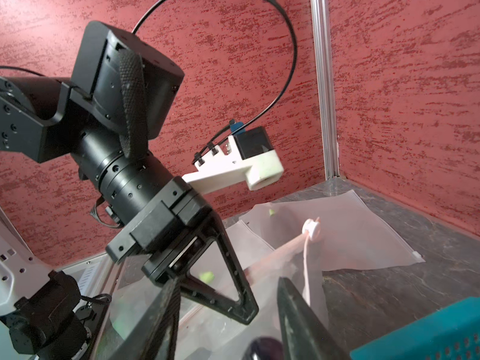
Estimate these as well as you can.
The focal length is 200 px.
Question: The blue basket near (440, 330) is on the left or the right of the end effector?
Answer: Right.

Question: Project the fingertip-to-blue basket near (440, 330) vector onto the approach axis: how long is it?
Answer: 4.5 cm ahead.

